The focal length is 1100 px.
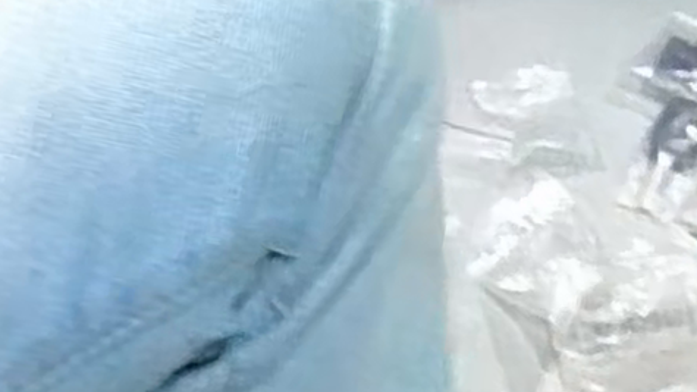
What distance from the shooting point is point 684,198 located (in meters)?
0.690

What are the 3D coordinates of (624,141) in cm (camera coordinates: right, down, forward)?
(18.3, -3.6, 72.2)

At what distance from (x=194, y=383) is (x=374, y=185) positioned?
0.233 feet

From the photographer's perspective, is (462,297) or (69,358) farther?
(462,297)

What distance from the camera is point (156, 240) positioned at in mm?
257

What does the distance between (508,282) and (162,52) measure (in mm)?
439

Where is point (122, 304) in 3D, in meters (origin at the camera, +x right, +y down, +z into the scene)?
(-0.053, 0.026, 0.260)

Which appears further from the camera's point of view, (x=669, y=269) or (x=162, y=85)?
(x=669, y=269)

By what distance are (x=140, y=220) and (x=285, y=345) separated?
2.25 inches

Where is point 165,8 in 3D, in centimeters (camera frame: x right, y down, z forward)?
(-4.2, -4.3, 26.1)

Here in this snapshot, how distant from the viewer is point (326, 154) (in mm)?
266

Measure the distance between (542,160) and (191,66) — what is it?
484 mm

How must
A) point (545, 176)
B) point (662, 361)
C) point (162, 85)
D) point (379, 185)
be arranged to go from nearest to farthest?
point (162, 85), point (379, 185), point (662, 361), point (545, 176)

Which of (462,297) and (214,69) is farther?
(462,297)

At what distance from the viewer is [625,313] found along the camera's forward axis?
0.648 metres

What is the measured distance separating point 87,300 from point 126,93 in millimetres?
49

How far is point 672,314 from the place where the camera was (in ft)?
2.117

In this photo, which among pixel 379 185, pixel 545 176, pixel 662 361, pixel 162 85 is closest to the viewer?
pixel 162 85

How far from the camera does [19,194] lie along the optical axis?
0.254m

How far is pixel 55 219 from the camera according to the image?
25.5cm

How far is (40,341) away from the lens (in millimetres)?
260

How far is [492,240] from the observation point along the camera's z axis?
2.230ft

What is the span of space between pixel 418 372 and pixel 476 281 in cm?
30.6
